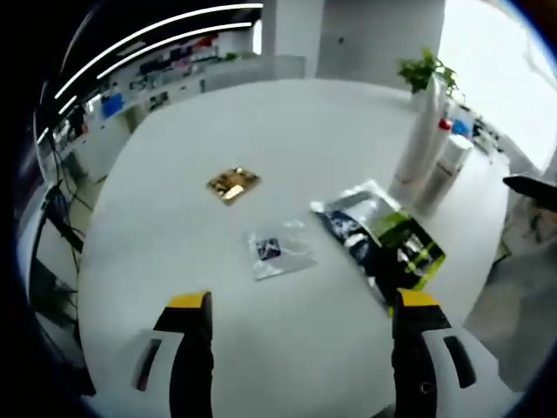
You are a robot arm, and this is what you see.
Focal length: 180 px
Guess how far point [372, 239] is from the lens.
19.6 centimetres.

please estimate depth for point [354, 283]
16.7 centimetres.

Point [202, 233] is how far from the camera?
19.9 centimetres.

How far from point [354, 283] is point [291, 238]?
8.2 centimetres.

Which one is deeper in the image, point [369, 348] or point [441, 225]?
Point [441, 225].

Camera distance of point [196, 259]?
17.7 centimetres.

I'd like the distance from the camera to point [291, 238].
20.0 centimetres.

